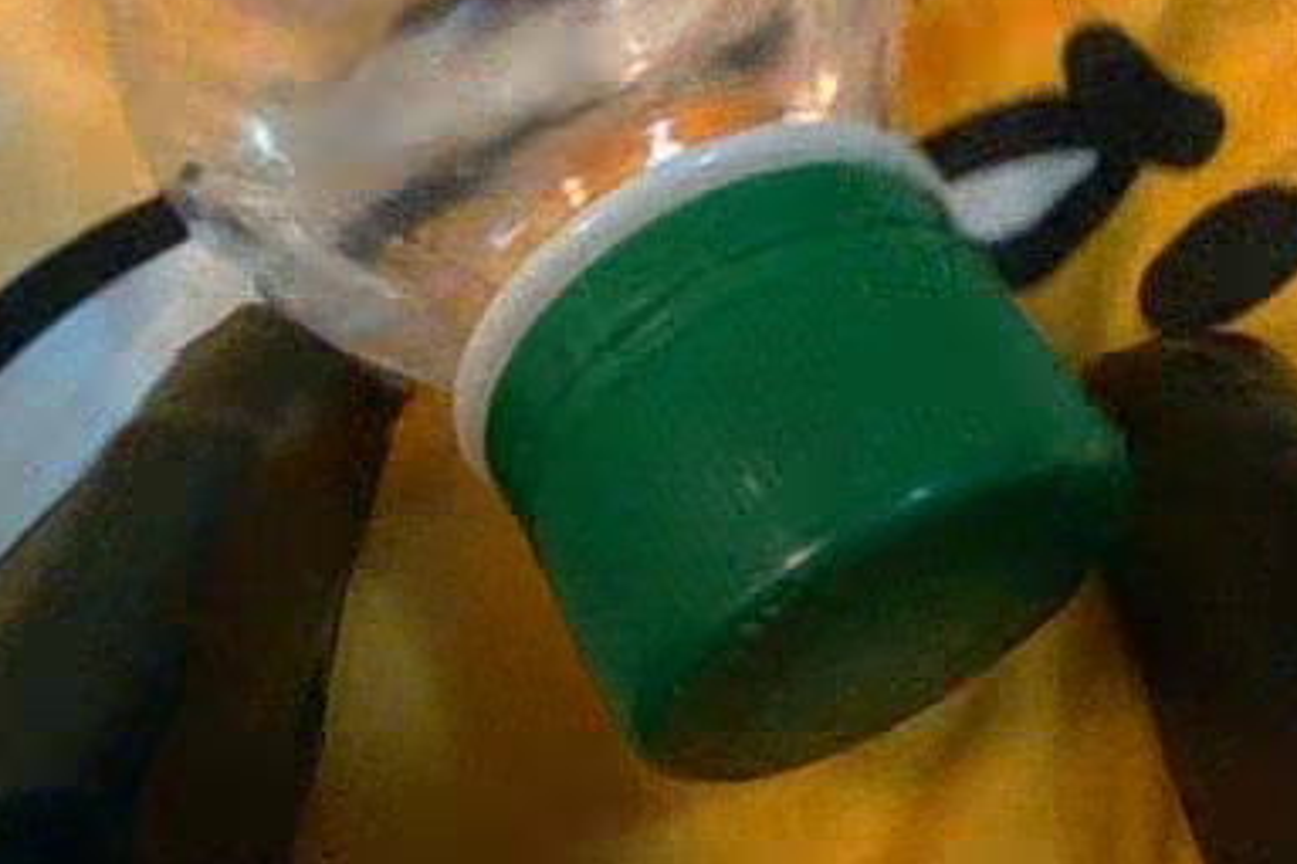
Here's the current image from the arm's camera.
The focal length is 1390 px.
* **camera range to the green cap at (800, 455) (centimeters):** 7
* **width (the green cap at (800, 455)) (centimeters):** 3
